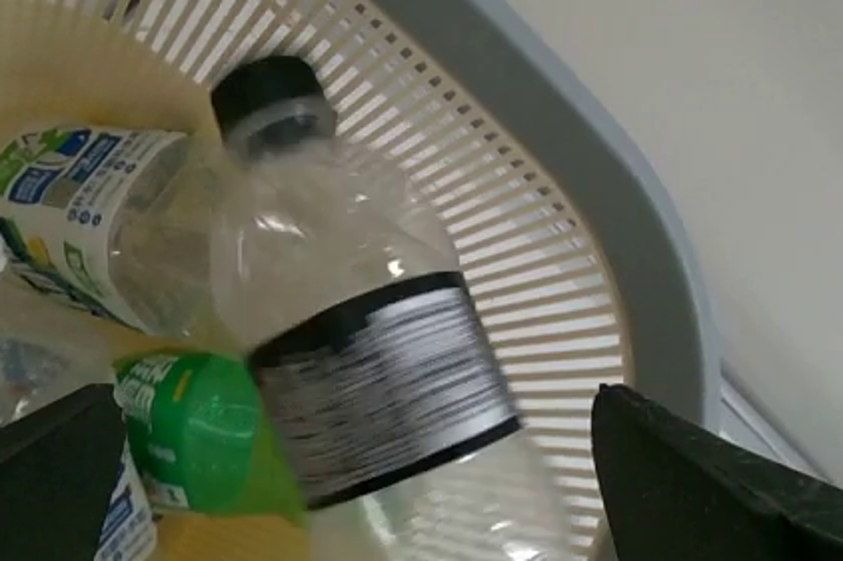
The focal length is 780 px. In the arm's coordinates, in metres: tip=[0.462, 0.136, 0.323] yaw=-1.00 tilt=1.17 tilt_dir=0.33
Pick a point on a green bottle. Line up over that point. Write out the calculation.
Green bottle: pixel (212, 436)
Spot straight below the gripper: (173, 436)
Gap right in the picture ≈ 0.012 m
Gap up in the picture ≈ 0.000 m
Picture right, in the arm's axes = (cos(yaw), sin(yaw)) = (cos(-1.00), sin(-1.00)) = (0.540, -0.841)
Picture up, in the arm's axes = (-sin(yaw), cos(yaw)) = (0.841, 0.540)
Move = gap right × picture right + gap up × picture up = 0.012 × (0.540, -0.841) + 0.000 × (0.841, 0.540) = (0.006, -0.010) m
Target = tip + move = (0.462, 0.136) + (0.006, -0.010) = (0.468, 0.126) m
Length of the move = √(0.006² + (-0.010)²) = 0.012 m
Lined up before moving (within 0.02 m)? 0.012 < 0.02, so yes
